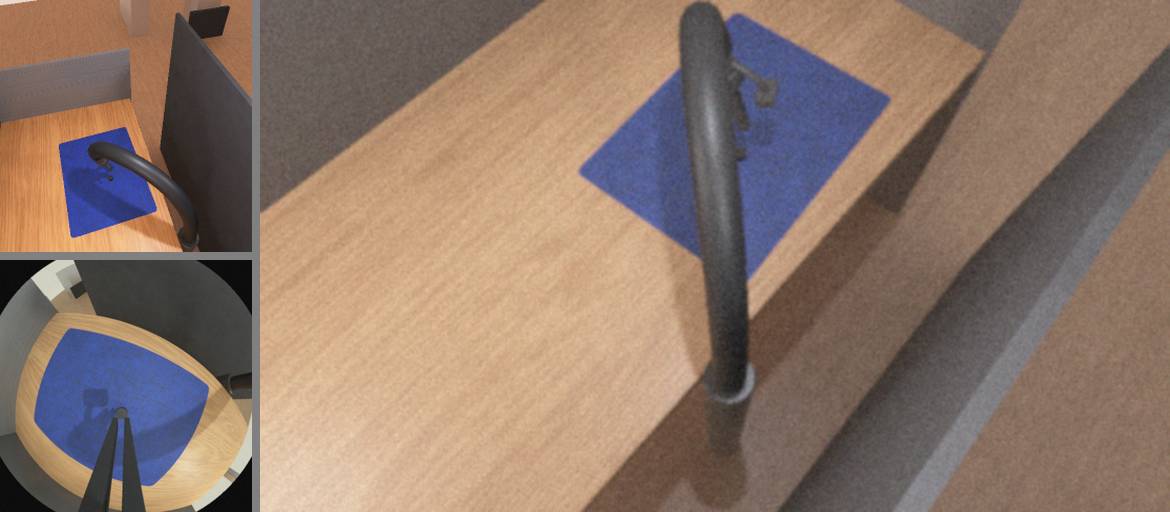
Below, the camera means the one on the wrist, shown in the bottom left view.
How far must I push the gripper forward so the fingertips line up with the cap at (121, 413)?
Approximately 8.8 centimeters

